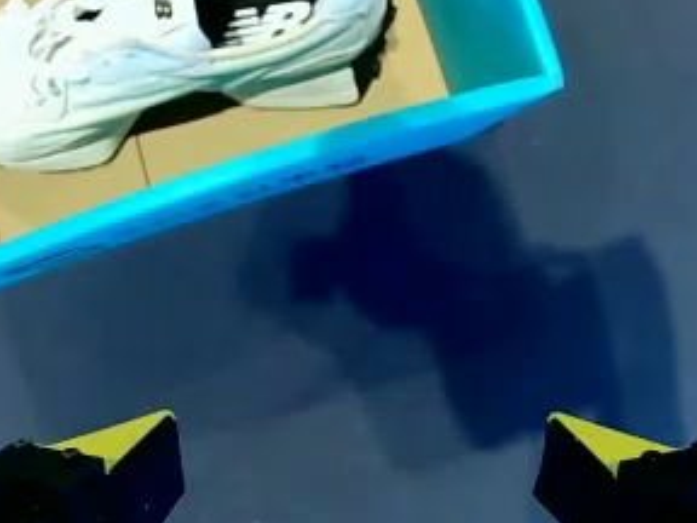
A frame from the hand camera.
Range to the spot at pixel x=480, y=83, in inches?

10.4

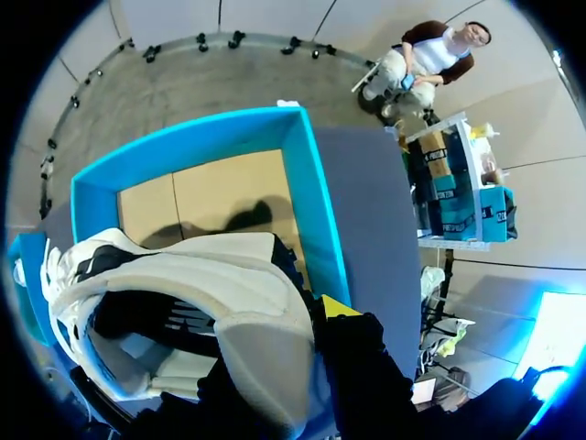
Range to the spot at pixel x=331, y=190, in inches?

15.1

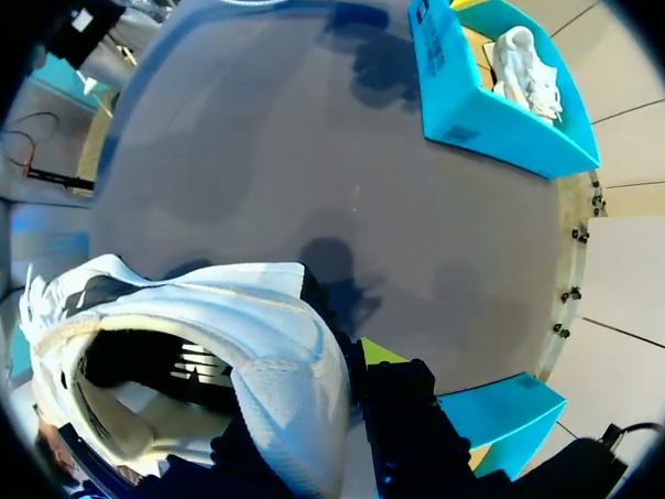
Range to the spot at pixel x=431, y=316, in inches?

11.9

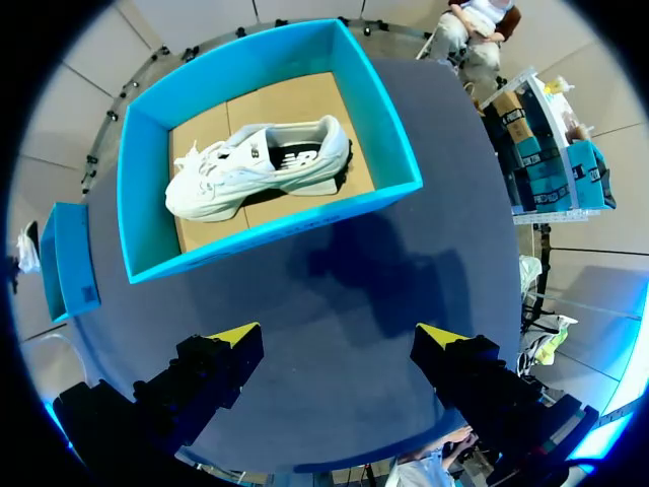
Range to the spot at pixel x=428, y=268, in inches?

13.7

